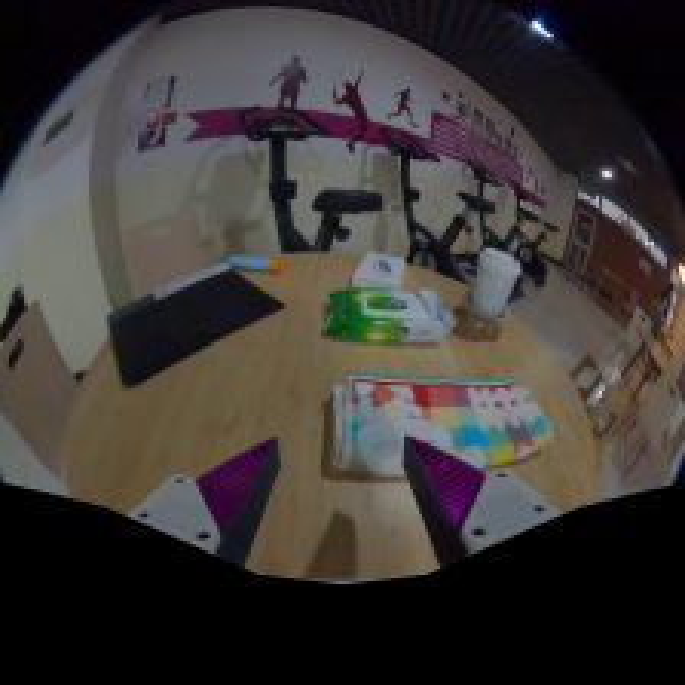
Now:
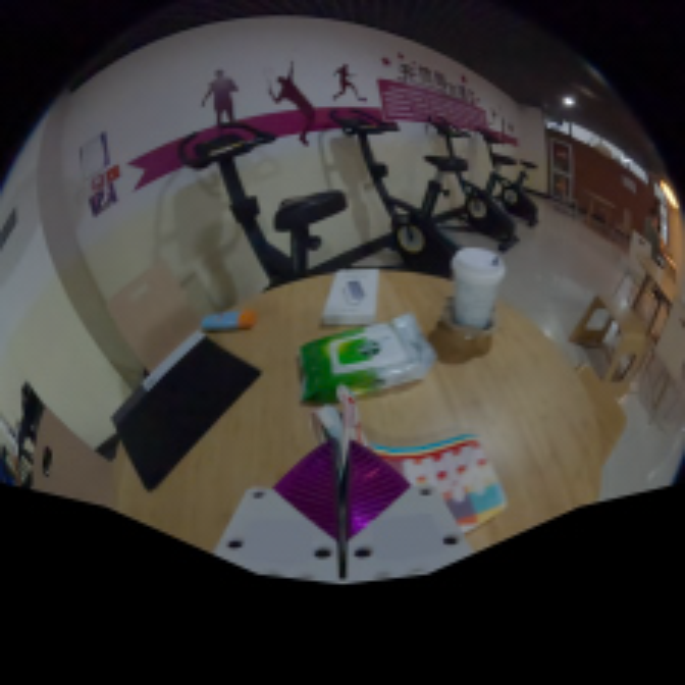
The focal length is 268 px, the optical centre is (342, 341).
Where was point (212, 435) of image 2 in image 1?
[220, 346]
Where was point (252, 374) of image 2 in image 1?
[275, 305]
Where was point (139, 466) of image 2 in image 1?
[123, 361]
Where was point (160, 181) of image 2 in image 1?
[210, 141]
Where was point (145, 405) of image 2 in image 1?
[150, 310]
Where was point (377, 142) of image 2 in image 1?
[417, 168]
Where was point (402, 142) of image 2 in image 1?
[438, 175]
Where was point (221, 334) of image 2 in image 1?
[247, 272]
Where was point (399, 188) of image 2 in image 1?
[424, 217]
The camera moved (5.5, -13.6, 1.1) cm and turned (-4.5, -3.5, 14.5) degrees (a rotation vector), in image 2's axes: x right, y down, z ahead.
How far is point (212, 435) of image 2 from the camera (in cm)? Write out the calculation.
Same point in image 1: (220, 346)
Lens distortion: too large to triangulate
Depth: about 38.9 cm
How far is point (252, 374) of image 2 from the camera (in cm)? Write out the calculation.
Same point in image 1: (275, 305)
Lens distortion: small
With the camera's turn undone = (275, 305) rotated by (4.5, 3.5, -14.5) degrees = (282, 300)
Shift in y = 300 - 374 = -74 px
Pixels from centre = 300 - 341 = -41 px
Depth = (focal length * move down - pixels from centre * move ahead) / shift = (268 * (-13.6) - (-41) * 1.1) / (-74) = (-3644.8 - (-45.1)) / (-74) = -3599.7 / (-74) = 48.6 cm
